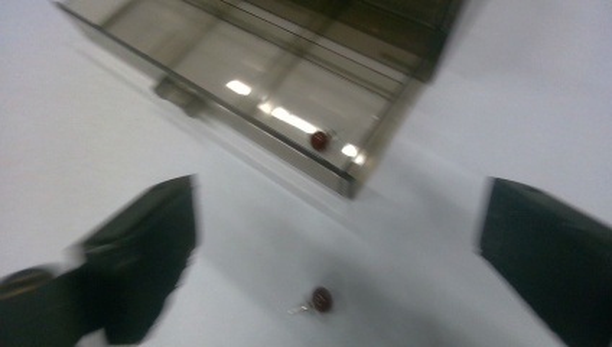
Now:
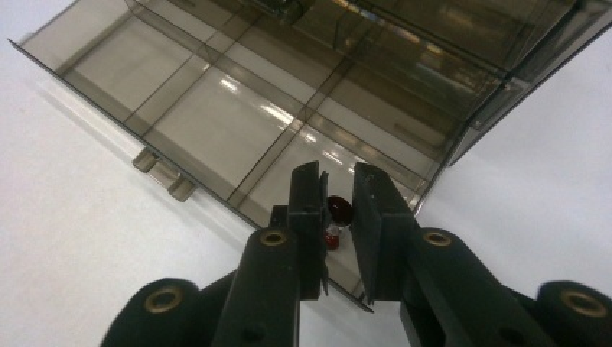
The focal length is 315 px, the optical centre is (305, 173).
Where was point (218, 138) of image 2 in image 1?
[225, 74]
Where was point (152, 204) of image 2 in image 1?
[169, 128]
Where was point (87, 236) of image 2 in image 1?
[115, 154]
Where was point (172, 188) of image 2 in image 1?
[185, 106]
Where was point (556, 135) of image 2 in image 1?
[535, 54]
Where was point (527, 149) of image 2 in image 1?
[506, 68]
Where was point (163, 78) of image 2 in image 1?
[179, 33]
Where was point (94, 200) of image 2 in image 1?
[121, 127]
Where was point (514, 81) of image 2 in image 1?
out of view
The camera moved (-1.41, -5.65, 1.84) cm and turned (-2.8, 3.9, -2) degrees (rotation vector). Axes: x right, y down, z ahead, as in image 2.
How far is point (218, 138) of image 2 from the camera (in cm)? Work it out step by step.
Match in image 1: (225, 74)
Lens distortion: small
With the camera's turn undone = (225, 74) rotated by (2.8, -3.9, 2) degrees = (204, 51)
Parallax in y = 51 - 138 = -87 px
Pixels from centre = 51 - 173 = -122 px
Depth = (focal length * move down - pixels from centre * move ahead) / parallax = (315 * (-5.65) - (-122) * 1.84) / (-87) = (-1779.75 - (-224.48)) / (-87) = -1555.27 / (-87) = 17.9 cm
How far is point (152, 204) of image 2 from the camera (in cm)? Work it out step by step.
Match in image 1: (169, 128)
Lens distortion: small
With the camera's turn undone = (169, 128) rotated by (2.8, -3.9, 2) degrees = (143, 105)
Parallax in y = 105 - 204 = -99 px
Pixels from centre = 105 - 173 = -68 px
Depth = (focal length * move down - pixels from centre * move ahead) / parallax = (315 * (-5.65) - (-68) * 1.84) / (-99) = (-1779.75 - (-125.12)) / (-99) = -1654.63 / (-99) = 16.7 cm
